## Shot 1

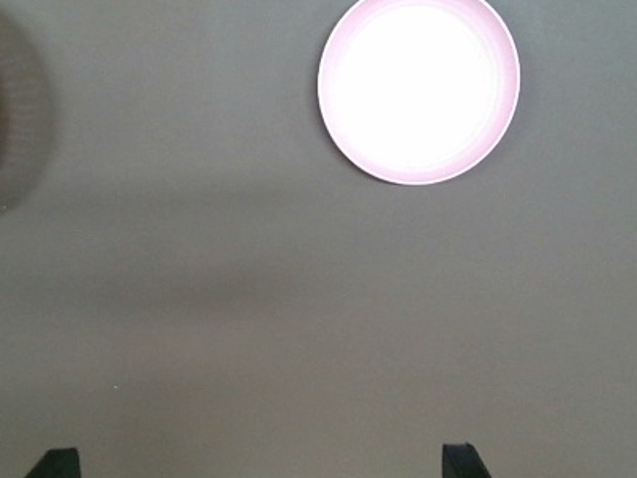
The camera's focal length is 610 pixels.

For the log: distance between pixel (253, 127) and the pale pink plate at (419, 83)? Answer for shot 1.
About 174 mm.

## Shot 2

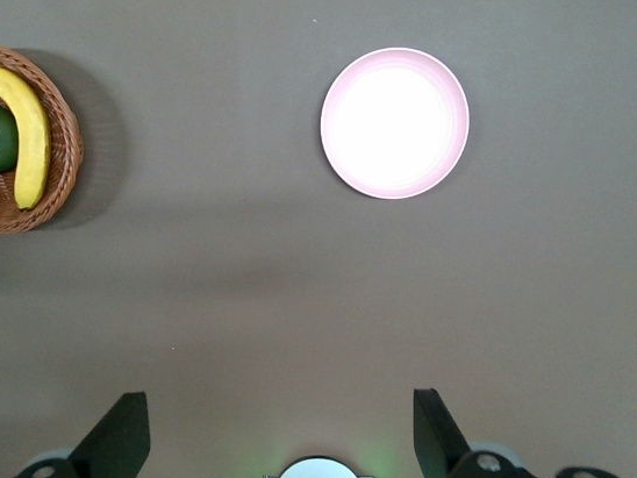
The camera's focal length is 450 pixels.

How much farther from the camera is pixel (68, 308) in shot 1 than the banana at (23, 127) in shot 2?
121 mm.

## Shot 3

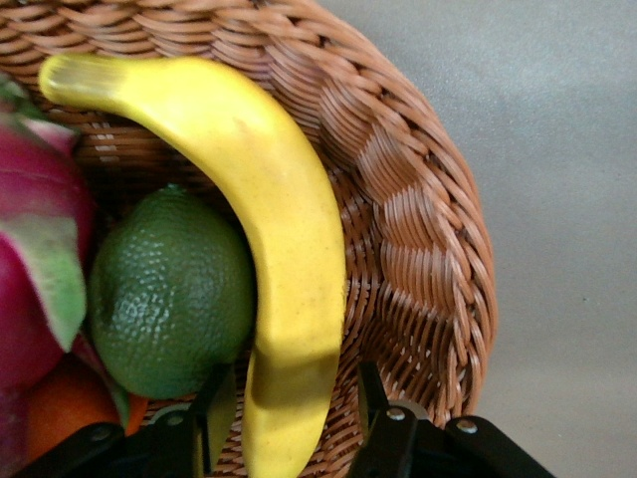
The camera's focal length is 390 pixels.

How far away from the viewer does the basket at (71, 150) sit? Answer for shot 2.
About 566 mm.

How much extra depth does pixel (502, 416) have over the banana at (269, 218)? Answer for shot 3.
About 97 mm.

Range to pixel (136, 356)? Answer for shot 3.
About 133 mm.

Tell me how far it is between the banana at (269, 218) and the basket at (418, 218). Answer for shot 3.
About 52 mm.

